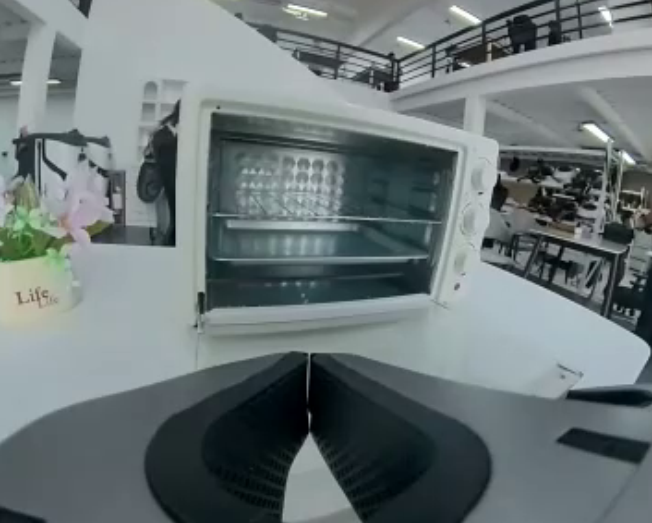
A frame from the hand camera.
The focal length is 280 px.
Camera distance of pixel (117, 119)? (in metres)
2.859 m

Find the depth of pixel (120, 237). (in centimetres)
271.3 cm

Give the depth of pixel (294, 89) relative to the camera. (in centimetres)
370.2 cm

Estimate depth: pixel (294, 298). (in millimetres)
385 mm

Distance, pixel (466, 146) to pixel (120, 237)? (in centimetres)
345.9 cm

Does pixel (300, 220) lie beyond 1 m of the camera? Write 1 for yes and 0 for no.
0

